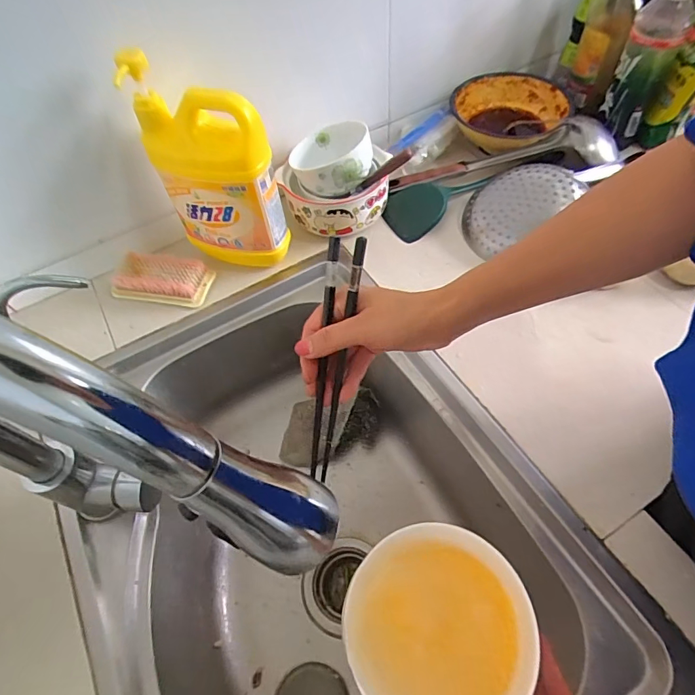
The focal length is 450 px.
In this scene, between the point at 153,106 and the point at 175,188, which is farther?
the point at 175,188

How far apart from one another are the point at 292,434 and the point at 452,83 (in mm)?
700

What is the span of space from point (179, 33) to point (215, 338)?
0.435 metres

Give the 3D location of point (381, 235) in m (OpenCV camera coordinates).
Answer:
(0.047, -0.152, 0.607)

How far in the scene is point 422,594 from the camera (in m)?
0.354

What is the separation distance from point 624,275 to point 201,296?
468 millimetres

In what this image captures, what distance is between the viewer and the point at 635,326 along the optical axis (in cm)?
51.0

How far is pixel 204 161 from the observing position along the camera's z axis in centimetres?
46.1

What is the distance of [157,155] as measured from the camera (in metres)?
0.482

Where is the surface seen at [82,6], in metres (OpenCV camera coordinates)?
(-0.347, -0.447, 0.585)

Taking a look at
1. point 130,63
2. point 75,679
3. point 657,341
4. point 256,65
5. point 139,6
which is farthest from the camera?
point 256,65

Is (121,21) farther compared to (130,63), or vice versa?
(121,21)

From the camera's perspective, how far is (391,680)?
0.322 meters

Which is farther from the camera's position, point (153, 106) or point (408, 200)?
point (408, 200)

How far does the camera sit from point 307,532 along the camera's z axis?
23.0 cm

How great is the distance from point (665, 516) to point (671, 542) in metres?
0.021

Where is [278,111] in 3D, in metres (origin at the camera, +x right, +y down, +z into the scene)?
(-0.152, -0.520, 0.985)

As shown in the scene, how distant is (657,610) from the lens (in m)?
0.373

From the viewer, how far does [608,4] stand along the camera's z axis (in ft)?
2.028

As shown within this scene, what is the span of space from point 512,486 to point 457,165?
449mm

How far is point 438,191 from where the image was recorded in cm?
64.7

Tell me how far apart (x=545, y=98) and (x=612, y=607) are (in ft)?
2.295

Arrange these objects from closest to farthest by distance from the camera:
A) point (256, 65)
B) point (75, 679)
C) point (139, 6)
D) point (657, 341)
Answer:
point (75, 679), point (657, 341), point (139, 6), point (256, 65)
